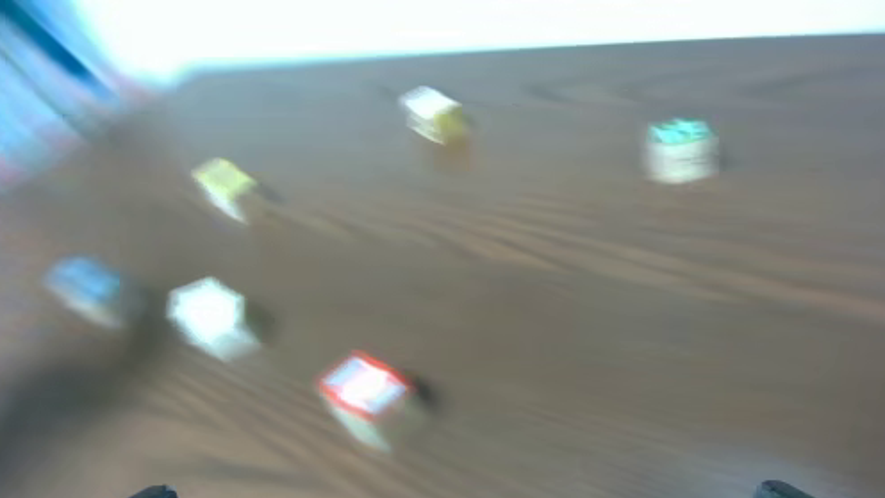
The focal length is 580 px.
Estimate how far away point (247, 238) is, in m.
0.489
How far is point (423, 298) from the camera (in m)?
0.377
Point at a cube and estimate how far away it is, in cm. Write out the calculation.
Position in the image: (682, 145)
Endpoints: (682, 120), (682, 182)
Apparent size = 182 − 120 = 62 px
Physical size ≈ 4.1 cm
Depth = focal length × physical size ÷ apparent size = 580 × 4.1 ÷ 62 = 38.4 cm
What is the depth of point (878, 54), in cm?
44.6
